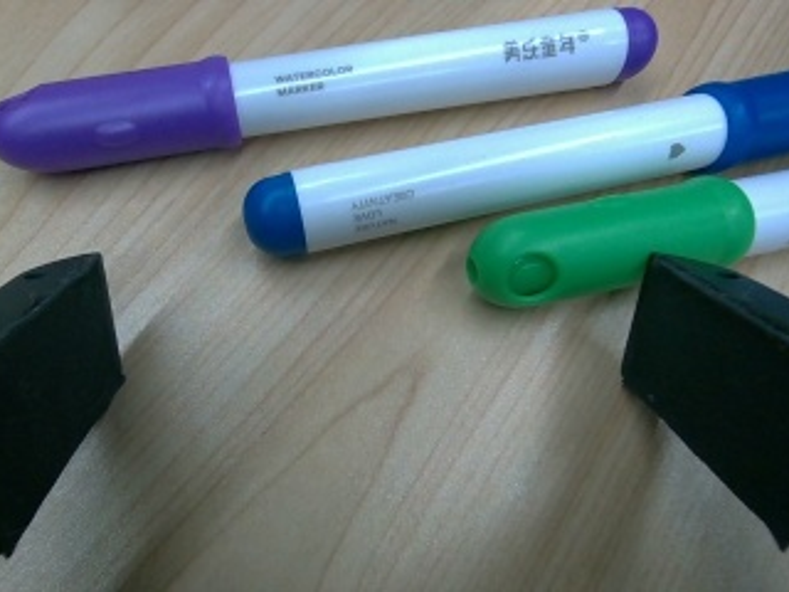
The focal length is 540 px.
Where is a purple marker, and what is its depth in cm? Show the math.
Pixel: (186, 107)
Opposite edges: (315, 49), (326, 125)
Apparent span = √((326 − 315)² + (125 − 49)²) = 77 px
Real span ≈ 1.4 cm
Depth = focal length × real span ÷ apparent span = 540 × 1.4 ÷ 77 = 9.8 cm
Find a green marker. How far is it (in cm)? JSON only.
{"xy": [568, 252], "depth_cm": 8.9}
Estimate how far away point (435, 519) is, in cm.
8.8
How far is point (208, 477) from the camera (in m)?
0.090
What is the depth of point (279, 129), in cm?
10.7
